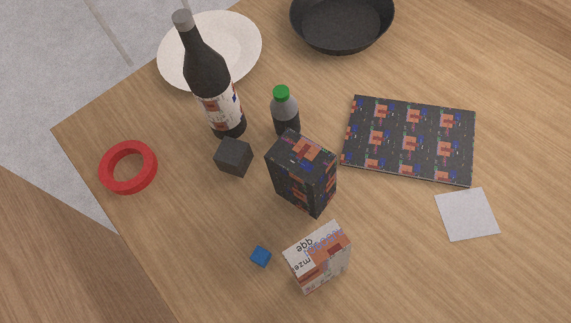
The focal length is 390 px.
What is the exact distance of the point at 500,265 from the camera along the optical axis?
0.65 meters

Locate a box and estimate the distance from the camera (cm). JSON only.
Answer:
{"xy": [302, 172], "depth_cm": 59.7}

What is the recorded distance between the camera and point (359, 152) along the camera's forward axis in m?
0.76

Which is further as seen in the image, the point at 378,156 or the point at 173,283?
the point at 378,156

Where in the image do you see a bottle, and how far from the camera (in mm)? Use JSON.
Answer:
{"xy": [284, 110], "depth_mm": 708}

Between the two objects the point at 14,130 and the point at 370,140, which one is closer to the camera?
the point at 370,140

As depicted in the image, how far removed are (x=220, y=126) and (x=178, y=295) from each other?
0.32m

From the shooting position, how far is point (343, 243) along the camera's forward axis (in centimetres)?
53.1

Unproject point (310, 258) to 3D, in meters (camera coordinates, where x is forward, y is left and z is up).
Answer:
(0.526, -0.034, -0.130)

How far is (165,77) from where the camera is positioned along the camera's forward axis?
890 mm

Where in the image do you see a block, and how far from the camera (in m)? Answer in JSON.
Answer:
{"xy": [233, 156], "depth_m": 0.740}

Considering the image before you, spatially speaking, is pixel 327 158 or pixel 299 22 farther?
pixel 299 22

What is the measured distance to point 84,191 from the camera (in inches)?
65.70

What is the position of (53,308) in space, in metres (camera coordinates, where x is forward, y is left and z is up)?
(0.634, 0.377, -0.239)

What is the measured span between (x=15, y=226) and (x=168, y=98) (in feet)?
1.28

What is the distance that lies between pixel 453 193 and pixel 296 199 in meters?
0.29

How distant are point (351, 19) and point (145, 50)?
1.41 m

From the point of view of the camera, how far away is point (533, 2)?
0.80m

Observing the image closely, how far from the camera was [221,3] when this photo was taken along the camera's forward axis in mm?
2108

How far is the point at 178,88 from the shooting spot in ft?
2.86

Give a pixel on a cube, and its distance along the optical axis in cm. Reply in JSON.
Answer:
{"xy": [260, 256], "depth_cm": 67.5}
